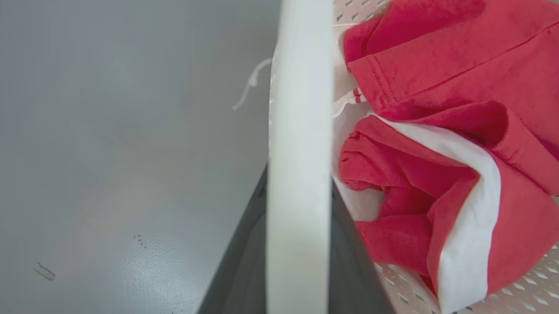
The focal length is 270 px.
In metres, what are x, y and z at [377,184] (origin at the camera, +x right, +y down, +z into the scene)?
(0.070, 0.019, 0.188)

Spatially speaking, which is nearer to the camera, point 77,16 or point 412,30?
point 412,30

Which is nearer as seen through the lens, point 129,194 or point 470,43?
point 470,43

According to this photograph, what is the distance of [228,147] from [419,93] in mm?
213

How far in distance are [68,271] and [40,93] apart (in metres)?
0.18

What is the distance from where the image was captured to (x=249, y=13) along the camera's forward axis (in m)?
0.30

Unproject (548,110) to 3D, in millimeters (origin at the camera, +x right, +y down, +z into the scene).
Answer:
(167, -29, 152)

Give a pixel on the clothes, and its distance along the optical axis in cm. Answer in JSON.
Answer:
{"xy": [482, 93], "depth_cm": 15.5}

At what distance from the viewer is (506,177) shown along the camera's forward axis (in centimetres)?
14.5

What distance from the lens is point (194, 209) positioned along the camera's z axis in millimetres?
307

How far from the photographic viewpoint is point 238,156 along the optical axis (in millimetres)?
311

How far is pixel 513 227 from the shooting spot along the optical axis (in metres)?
0.15

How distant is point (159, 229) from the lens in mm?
303

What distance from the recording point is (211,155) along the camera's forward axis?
0.31m

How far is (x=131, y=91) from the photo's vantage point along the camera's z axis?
282 millimetres

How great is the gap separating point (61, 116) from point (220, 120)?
159 millimetres

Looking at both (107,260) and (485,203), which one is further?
(107,260)

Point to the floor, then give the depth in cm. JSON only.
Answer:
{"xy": [77, 120], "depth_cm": 27.1}

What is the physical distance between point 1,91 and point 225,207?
250mm
